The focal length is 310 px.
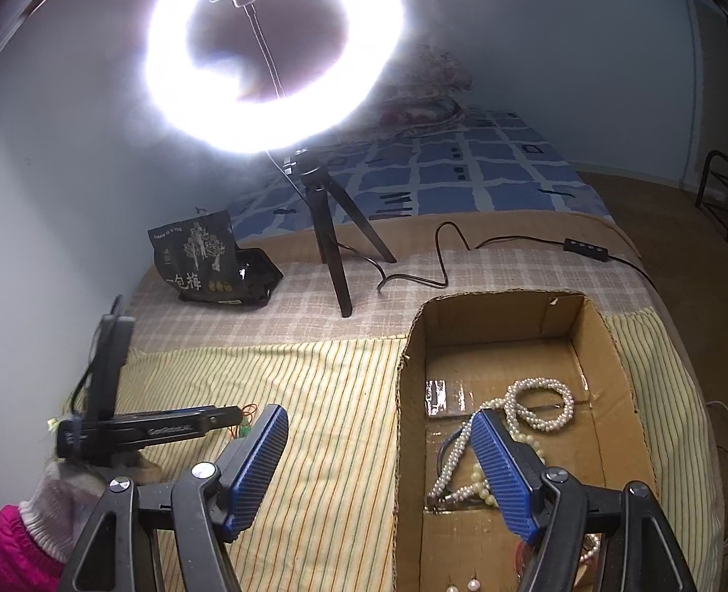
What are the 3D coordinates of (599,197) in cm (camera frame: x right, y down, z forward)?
(48.0, -21.9, 48.9)

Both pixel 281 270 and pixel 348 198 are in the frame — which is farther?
pixel 281 270

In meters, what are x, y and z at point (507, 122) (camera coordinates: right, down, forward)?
(0.545, -0.695, 0.996)

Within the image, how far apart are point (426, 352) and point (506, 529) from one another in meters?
0.182

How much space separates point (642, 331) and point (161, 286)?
823mm

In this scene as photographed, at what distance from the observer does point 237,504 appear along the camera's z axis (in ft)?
0.200

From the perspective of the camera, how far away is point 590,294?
0.308 m

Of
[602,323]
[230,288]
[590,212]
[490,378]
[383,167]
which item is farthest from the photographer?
[383,167]

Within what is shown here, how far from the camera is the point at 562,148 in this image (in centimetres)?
125.3

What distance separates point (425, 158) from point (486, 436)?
82.2 cm

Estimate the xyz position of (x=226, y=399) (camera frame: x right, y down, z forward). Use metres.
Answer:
(-0.162, 0.117, 0.326)

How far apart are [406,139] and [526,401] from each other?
942 mm

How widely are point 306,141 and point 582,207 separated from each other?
50.1cm

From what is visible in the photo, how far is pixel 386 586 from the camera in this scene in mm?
156

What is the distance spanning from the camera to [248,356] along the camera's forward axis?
14.35 inches

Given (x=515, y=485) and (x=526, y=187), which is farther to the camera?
(x=526, y=187)

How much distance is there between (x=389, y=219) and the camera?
0.525m

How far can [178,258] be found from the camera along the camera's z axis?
446mm

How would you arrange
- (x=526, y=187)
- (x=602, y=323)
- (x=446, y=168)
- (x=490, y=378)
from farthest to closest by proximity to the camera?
(x=446, y=168)
(x=526, y=187)
(x=490, y=378)
(x=602, y=323)

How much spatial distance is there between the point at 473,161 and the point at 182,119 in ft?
2.202

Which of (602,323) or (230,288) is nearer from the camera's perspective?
(602,323)

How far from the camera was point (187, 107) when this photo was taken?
26.0cm

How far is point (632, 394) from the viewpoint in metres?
0.157
